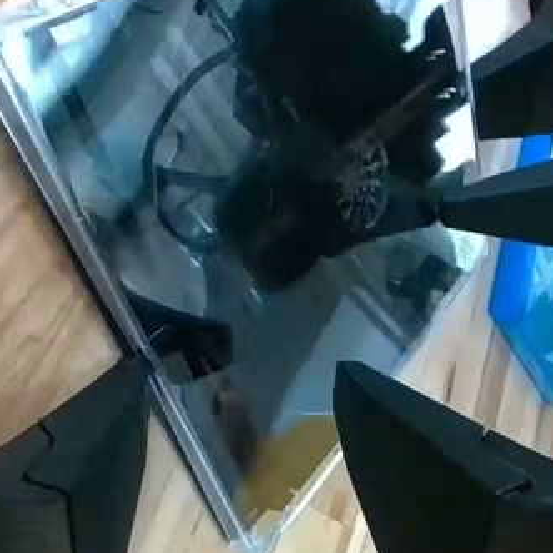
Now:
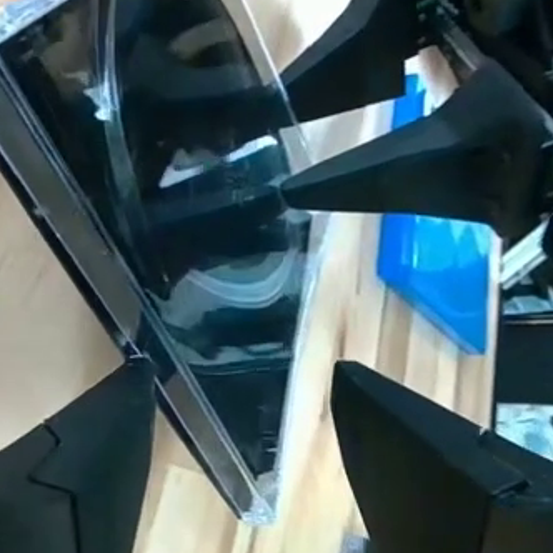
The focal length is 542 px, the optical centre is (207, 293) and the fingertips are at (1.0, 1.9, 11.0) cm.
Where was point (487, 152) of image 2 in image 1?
out of view
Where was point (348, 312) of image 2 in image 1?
[459, 353]
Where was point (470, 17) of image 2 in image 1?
out of view
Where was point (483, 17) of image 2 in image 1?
out of view
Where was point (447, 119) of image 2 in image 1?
out of view
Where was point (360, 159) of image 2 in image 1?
out of view
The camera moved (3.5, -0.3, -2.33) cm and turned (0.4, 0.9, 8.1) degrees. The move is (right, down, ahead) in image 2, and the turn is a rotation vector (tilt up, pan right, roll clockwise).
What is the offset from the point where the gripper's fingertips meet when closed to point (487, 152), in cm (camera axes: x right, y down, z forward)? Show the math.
In image 1: out of view, so can't triangulate
Estimated depth ≈ 14.7 cm
Right of the camera = (x − centre x) × depth / focal length = (487 − 207) × 14.7 / 542 = 7.6 cm
Down from the camera = (y − centre y) × depth / focal length = (152 − 293) × 14.7 / 542 = -3.8 cm
Offset = (right, down, depth) − fingertips = (7.6, -3.8, 14.7) − (1.0, 1.9, 11.0) = (6.6, -5.7, 3.7) cm
Would closing now pinch that exact spot? no
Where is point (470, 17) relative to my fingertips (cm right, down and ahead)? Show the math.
In image 1: out of view, so can't triangulate
Estimated depth ≈ 16.1 cm
Right of the camera = (x − centre x) × depth / focal length = (470 − 207) × 16.1 / 542 = 7.8 cm
Down from the camera = (y − centre y) × depth / focal length = (17 − 293) × 16.1 / 542 = -8.2 cm
Offset = (right, down, depth) − fingertips = (7.8, -8.2, 16.1) − (1.0, 1.9, 11.0) = (6.8, -10.1, 5.1) cm
Would closing now pinch that exact spot? no
